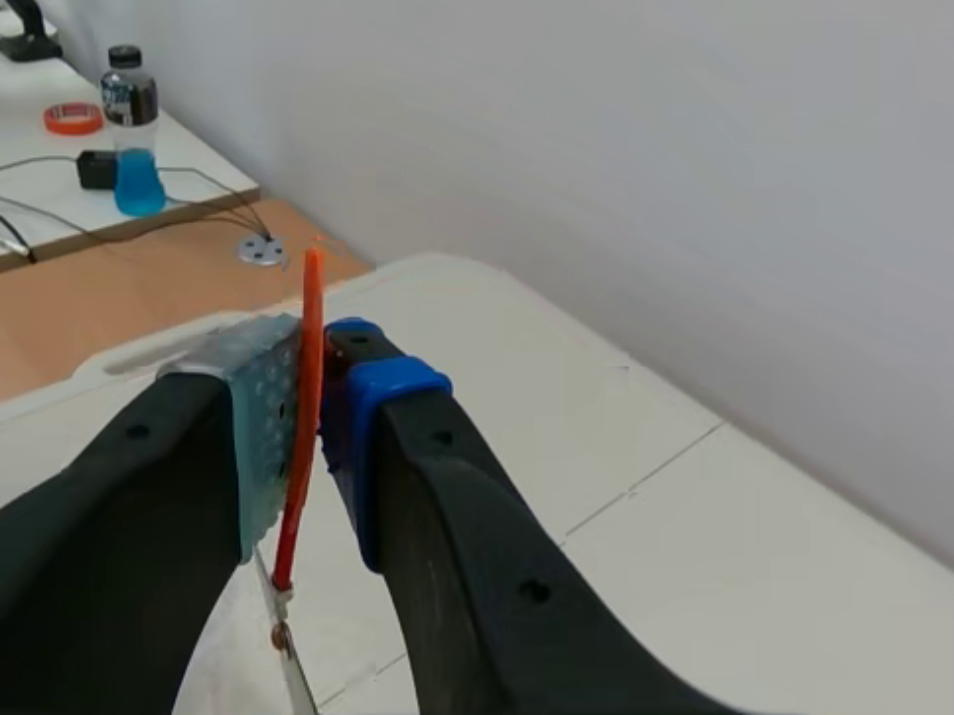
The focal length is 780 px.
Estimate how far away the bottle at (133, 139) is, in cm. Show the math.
Actual size ~ 22.7 cm
Edges: (125, 45), (140, 216)
Size in pixels = sqrt((140 - 125)**2 + (216 - 45)**2) = 172 px
Depth = focal length * actual size / size in pixels = 780 * 22.7 / 172 = 102.9 cm
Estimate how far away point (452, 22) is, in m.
0.78
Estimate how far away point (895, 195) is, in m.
0.52
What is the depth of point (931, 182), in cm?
50.5
